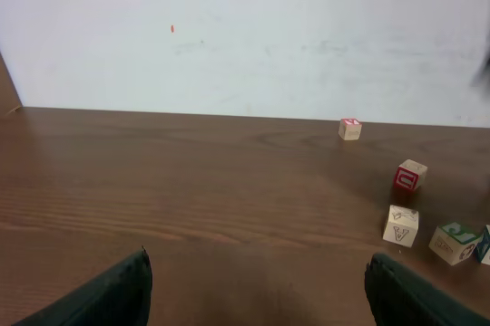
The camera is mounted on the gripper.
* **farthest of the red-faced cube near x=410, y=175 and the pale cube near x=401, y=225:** The red-faced cube.
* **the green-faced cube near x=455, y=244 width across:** 4.3 centimetres.
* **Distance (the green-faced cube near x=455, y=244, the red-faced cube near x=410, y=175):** 12.2 centimetres.
